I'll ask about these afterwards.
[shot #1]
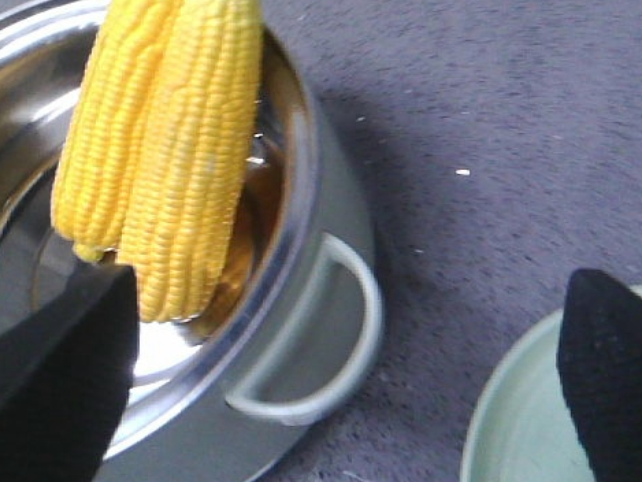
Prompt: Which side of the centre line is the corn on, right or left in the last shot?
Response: Left

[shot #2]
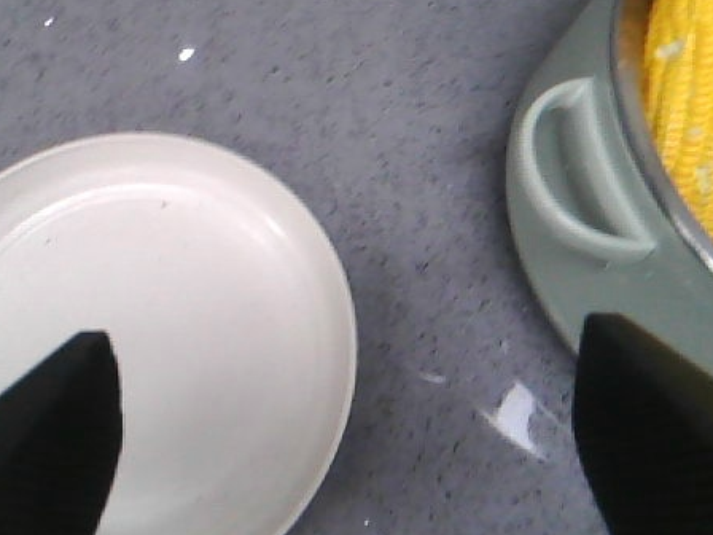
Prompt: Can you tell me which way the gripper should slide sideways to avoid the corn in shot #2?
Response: Left

